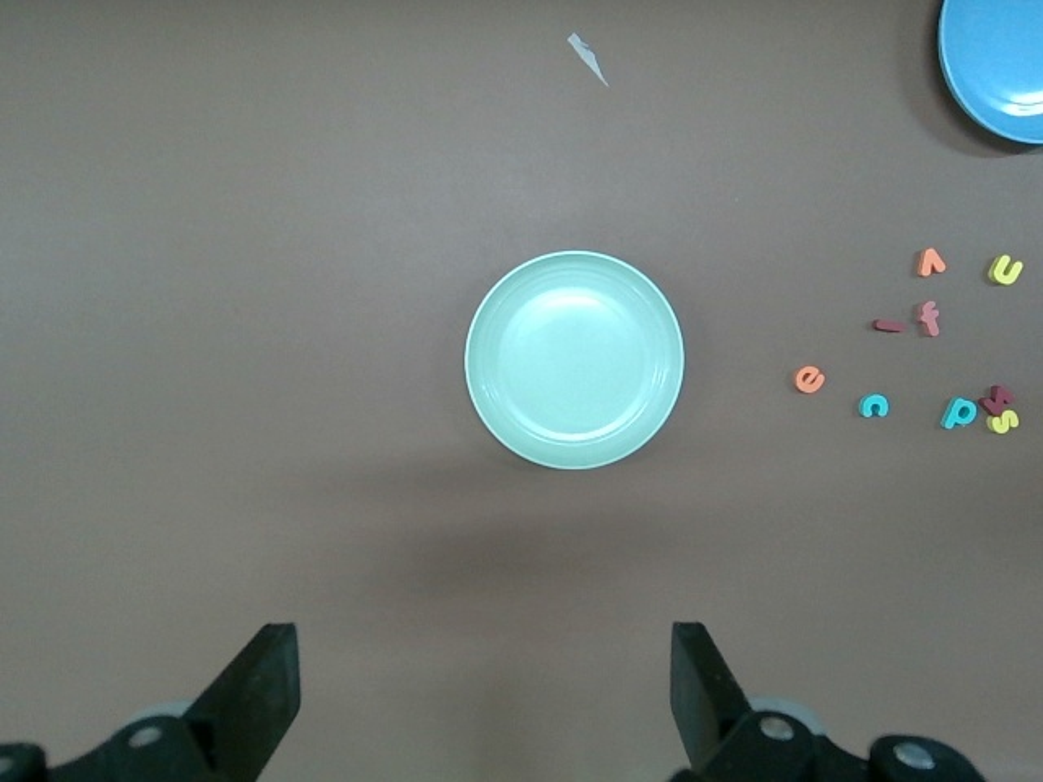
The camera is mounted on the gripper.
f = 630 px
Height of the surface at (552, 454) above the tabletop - 17 mm
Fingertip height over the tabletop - 438 mm
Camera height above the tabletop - 592 mm
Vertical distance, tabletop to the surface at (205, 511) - 0 mm
